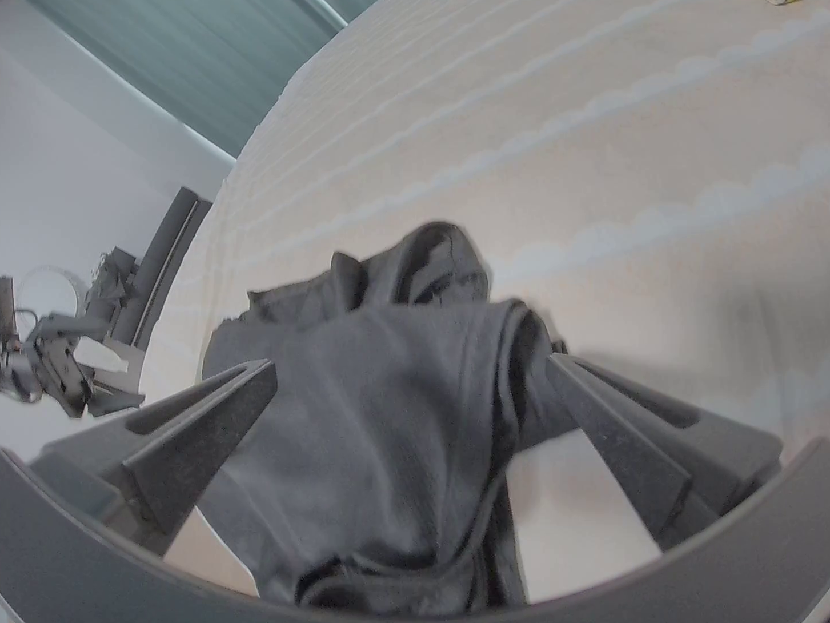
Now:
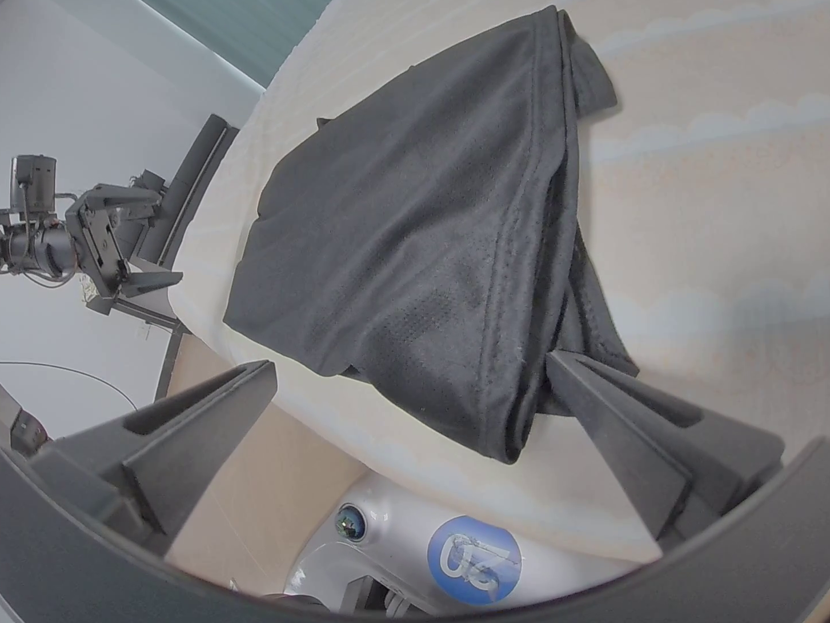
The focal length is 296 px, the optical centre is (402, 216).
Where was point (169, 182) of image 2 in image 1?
[140, 259]
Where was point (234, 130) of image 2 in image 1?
[205, 205]
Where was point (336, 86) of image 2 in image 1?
[283, 207]
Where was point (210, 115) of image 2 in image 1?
[180, 187]
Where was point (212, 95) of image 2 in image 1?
[182, 167]
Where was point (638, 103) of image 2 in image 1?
hidden
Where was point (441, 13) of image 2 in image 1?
[385, 133]
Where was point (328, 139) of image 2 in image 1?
[258, 327]
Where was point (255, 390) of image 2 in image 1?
on the gripper
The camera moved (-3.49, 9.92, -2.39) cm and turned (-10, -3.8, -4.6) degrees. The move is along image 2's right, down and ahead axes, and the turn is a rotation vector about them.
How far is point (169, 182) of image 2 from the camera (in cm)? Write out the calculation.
In image 1: (140, 259)
Lens distortion: too large to triangulate
Estimated depth ≈ 181.2 cm
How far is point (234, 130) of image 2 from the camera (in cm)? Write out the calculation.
In image 1: (205, 205)
Lens distortion: too large to triangulate
Estimated depth ≈ 209.1 cm
